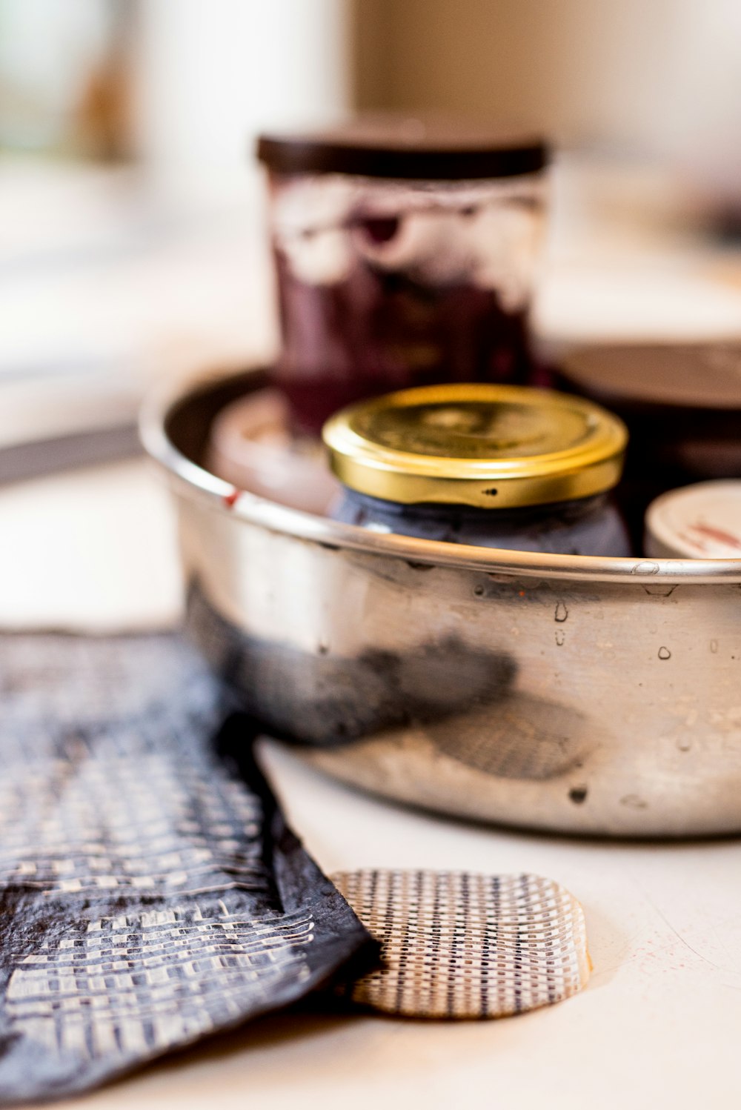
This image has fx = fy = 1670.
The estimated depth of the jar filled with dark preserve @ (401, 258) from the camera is 47.2 centimeters.
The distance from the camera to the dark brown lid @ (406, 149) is 45.4 centimeters.
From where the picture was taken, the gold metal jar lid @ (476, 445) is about 40.3 centimeters away.
